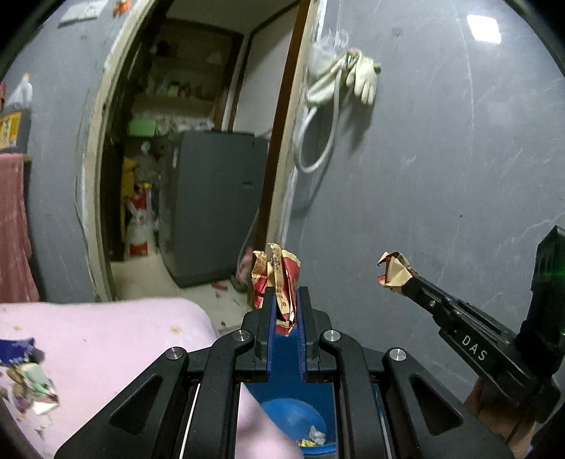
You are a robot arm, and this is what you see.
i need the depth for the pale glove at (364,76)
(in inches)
21.1 in
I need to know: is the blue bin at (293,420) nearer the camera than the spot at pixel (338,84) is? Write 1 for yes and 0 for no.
1
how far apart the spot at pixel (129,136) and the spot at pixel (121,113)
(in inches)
10.9 in
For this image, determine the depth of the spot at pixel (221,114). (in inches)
64.3 in
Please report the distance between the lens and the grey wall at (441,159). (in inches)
18.6 in
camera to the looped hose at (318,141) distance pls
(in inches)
32.8 in
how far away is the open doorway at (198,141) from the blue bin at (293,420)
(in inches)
44.4 in
